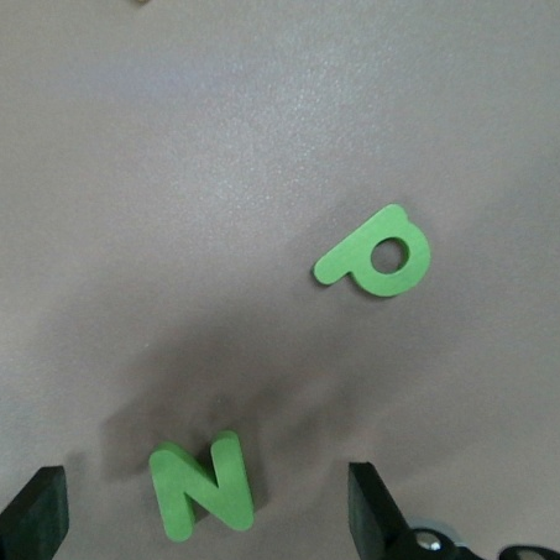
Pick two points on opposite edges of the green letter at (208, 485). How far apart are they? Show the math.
Real size ≈ 3.0 cm
Edge pixels: (156, 495), (246, 478)
Size in the image = √((246 − 156)² + (495 − 478)²) = 92 px
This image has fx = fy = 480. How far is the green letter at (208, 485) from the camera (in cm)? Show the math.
Depth = focal length × real size / size in the image = 480 × 3.0 / 92 = 15.7 cm
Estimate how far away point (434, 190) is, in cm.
14.6
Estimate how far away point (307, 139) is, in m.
0.145
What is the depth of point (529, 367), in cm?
15.1
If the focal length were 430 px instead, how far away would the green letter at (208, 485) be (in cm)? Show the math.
Depth = focal length × real size / size in the image = 430 × 3.0 / 92 = 14.0 cm
